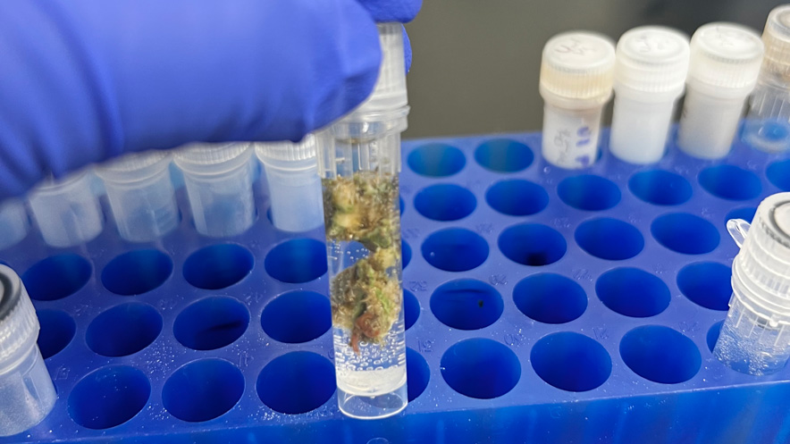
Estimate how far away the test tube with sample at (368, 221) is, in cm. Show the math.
Edges: (378, 24), (375, 418)
True size ≈ 6.0 cm
Apparent size = sqrt((378 - 375)^2 + (418 - 24)^2) = 394 px
Focal length ≈ 1110 px
Depth = focal length * true size / apparent size = 1110 * 6.0 / 394 = 16.9 cm
